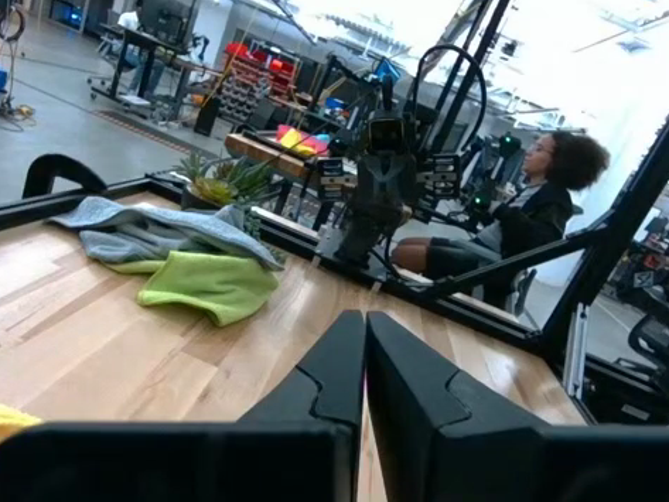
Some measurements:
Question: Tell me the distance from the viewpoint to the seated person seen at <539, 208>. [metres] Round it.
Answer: About 1.86 metres.

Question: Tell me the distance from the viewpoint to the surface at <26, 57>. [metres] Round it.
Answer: About 5.11 metres.

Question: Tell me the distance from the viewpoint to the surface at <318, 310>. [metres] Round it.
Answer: About 0.60 metres.

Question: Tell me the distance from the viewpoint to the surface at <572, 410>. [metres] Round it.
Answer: About 0.62 metres.

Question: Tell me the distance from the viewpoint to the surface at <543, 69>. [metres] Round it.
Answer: About 4.72 metres.

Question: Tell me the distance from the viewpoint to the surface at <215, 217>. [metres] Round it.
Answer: About 0.57 metres.

